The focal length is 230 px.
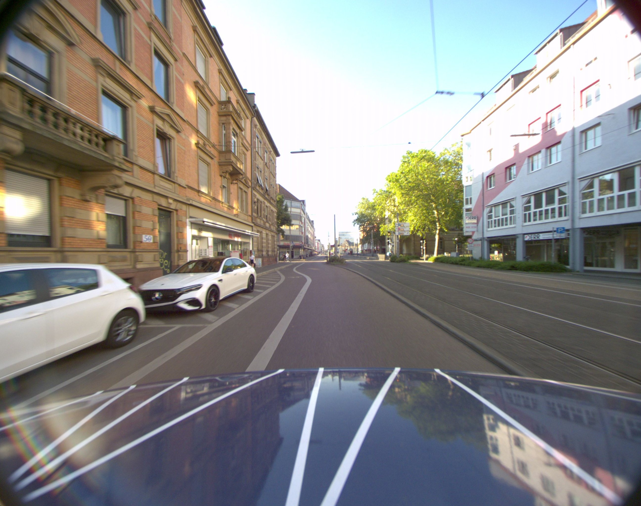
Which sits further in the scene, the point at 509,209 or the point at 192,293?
the point at 509,209

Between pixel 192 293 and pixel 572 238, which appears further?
pixel 572 238

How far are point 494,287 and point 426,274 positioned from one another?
5.62m

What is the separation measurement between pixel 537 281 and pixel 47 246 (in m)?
21.2

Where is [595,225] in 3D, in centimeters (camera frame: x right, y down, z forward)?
(1735, -193, 1428)

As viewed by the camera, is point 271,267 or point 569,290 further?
point 271,267

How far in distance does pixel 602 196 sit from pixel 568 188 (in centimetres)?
199

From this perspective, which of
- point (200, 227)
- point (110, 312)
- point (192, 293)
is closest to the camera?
point (110, 312)

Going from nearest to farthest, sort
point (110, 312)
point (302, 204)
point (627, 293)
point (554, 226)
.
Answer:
point (110, 312)
point (627, 293)
point (554, 226)
point (302, 204)

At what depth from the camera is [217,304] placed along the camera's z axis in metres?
6.55

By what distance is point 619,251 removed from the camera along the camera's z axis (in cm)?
1539

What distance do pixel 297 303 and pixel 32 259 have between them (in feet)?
24.0

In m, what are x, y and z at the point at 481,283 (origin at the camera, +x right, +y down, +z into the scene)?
(7.72, 1.34, 10.86)

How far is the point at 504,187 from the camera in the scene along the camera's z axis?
70.6ft

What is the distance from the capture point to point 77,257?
7.07 metres

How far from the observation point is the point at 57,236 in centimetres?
661

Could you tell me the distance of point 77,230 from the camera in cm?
705

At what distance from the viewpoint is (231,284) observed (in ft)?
24.2

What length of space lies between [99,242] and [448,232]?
48.9 metres

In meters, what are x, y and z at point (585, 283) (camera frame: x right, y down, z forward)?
(14.68, 1.53, 12.51)

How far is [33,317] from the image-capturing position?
8.90ft

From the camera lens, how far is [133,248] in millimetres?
9121

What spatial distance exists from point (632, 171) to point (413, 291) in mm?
16457
